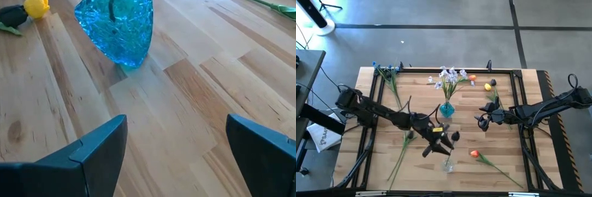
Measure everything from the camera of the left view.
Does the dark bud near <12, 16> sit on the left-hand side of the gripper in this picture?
yes
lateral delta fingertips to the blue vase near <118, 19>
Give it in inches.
left by 2.2 inches
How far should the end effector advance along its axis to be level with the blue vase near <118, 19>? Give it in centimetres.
12.2 centimetres
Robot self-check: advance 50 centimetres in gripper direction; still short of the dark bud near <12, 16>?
no
